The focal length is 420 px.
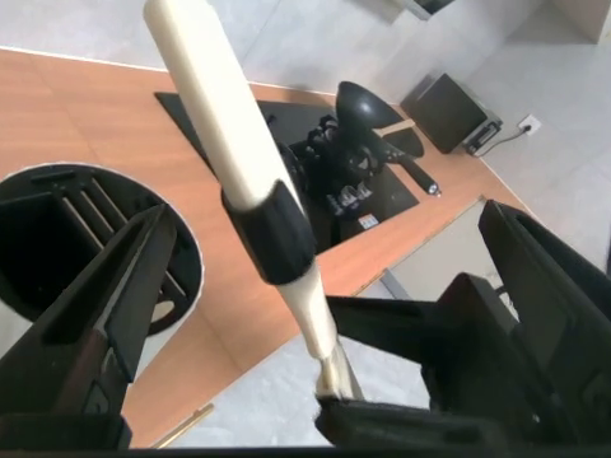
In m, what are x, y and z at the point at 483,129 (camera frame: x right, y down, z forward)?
(0.687, -0.389, 1.597)

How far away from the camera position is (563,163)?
176.1 cm

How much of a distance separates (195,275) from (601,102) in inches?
77.58

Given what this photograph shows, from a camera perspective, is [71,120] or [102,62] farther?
[102,62]

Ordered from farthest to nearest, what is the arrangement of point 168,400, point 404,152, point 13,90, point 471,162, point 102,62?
point 471,162 → point 404,152 → point 102,62 → point 13,90 → point 168,400

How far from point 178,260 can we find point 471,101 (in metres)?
1.54

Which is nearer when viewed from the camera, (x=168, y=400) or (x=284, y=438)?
(x=168, y=400)

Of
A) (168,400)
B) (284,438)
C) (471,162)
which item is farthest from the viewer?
(471,162)

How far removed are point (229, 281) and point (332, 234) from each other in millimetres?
285

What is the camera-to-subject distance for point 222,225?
0.65m

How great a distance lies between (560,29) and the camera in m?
1.71

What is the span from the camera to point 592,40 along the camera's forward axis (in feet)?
5.43

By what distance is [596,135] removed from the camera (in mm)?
1693

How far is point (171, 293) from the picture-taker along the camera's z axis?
264mm

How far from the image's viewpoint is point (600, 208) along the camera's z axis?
1.72m

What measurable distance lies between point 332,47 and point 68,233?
1033mm

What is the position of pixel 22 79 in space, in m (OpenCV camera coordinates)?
(-0.406, -0.214, 0.573)

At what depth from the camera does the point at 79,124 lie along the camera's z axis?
595mm

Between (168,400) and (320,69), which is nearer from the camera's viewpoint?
(168,400)

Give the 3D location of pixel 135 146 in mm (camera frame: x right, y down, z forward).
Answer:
(-269, -130, 642)

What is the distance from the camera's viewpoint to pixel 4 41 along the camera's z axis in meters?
0.59

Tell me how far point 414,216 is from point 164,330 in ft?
3.01

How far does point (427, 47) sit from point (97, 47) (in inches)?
44.63
